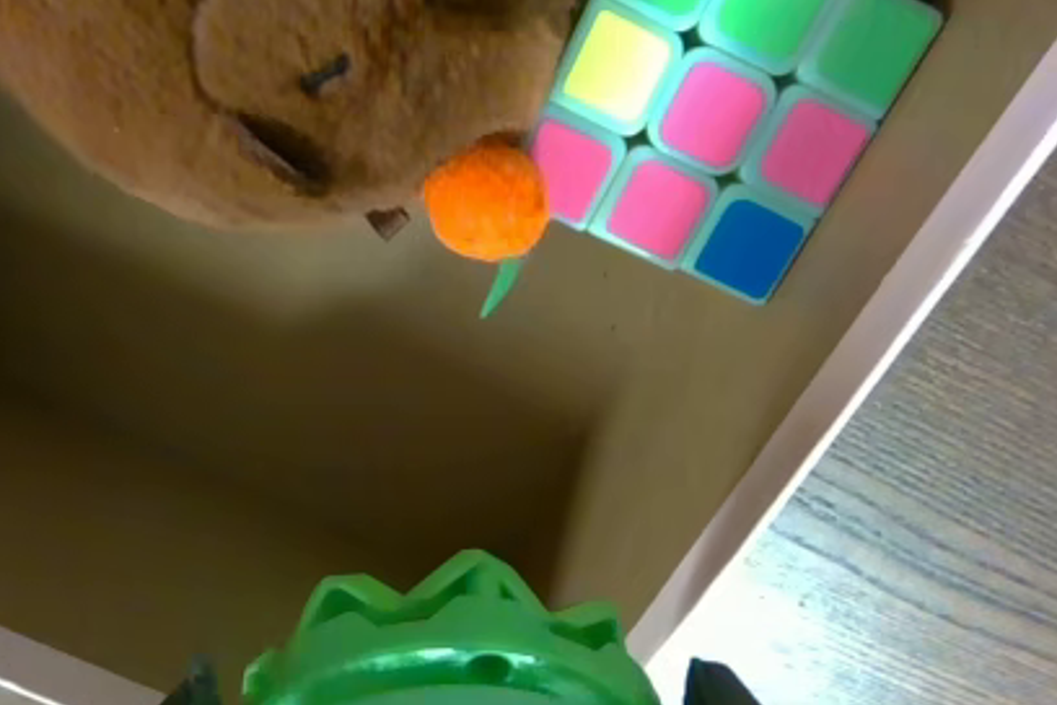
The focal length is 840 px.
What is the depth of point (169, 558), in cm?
21.5
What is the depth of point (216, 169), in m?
0.142
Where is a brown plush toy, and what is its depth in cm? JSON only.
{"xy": [265, 81], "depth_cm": 13.4}
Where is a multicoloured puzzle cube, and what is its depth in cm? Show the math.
Pixel: (744, 55)
Endpoints: (573, 36), (855, 160)
Span in pixels = sqrt((855 - 573)^2 + (160 - 36)^2) = 308 px
Physical span ≈ 5.6 cm
Depth = focal length * physical span / span in pixels = 840 * 5.6 / 308 = 15.3 cm
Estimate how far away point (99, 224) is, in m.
0.229
